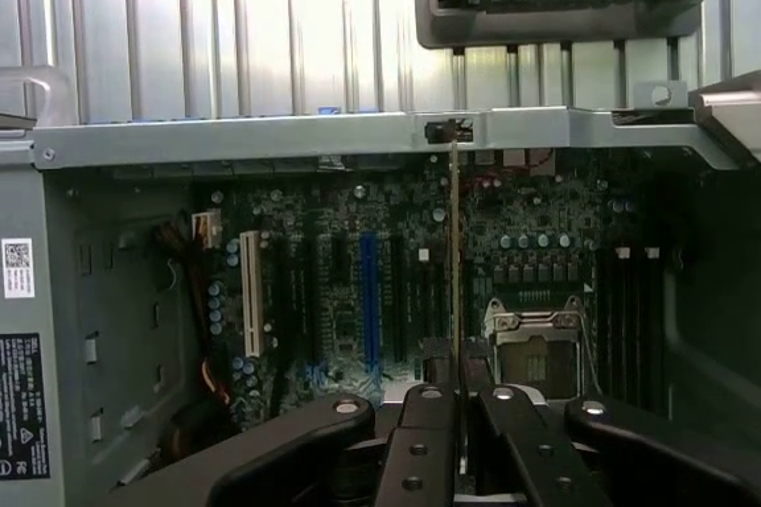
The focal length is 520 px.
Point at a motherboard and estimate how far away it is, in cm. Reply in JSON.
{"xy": [333, 252], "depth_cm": 36.4}
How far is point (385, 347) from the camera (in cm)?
36.7
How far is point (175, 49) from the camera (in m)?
0.375
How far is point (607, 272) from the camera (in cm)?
36.5
